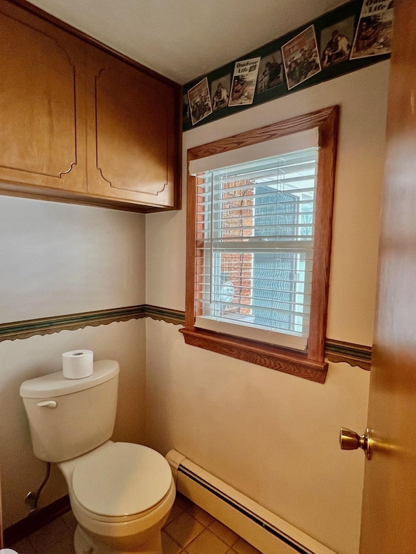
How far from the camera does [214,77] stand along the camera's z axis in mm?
1471

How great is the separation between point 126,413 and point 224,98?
1861 mm

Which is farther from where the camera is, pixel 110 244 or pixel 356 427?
pixel 110 244

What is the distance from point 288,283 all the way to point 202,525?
1.34 meters

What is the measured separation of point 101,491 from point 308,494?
0.85 m

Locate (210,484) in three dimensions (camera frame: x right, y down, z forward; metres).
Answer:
(0.01, 1.08, 1.52)

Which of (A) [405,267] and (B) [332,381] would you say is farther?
(B) [332,381]

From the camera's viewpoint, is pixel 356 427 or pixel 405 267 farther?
pixel 356 427

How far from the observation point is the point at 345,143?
1.09 metres

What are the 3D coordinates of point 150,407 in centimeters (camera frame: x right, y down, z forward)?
(-38, 86, 194)

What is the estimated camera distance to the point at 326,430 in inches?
45.8

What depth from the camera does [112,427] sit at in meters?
1.57

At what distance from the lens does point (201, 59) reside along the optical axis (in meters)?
1.39

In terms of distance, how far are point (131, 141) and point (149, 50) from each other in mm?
388

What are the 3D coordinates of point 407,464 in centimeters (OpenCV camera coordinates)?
(25, 24, 37)

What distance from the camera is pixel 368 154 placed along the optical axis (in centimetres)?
103

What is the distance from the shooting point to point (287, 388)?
1.27 metres

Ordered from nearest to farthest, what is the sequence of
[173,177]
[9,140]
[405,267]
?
[405,267], [9,140], [173,177]

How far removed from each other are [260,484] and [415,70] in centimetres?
160

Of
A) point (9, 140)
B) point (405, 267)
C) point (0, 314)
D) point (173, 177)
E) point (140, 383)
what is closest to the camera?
point (405, 267)

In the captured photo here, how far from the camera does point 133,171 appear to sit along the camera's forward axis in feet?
4.79

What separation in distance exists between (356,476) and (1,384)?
5.09 ft

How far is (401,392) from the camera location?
0.42 m
